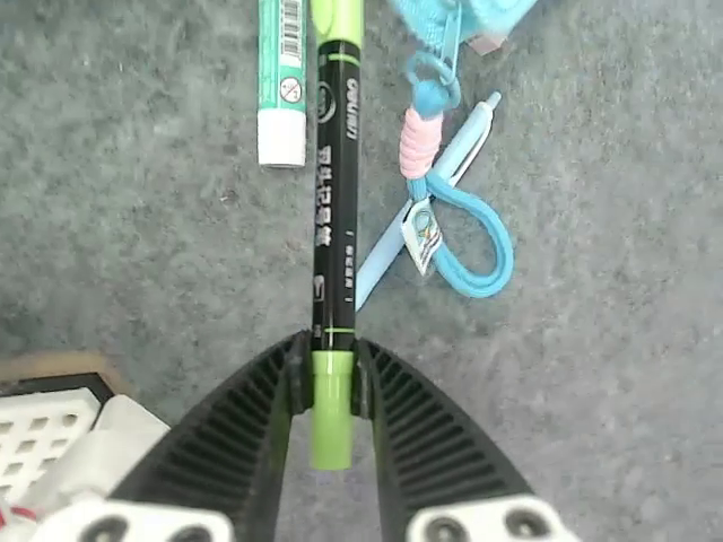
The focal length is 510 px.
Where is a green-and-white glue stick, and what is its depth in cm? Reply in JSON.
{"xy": [282, 67], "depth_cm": 20.9}
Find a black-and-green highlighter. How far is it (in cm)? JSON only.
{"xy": [334, 213], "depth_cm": 13.1}
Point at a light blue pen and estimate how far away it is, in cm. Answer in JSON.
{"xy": [462, 147], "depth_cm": 25.8}
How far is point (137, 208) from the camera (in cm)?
20.4
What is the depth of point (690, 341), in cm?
33.9
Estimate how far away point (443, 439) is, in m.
0.10
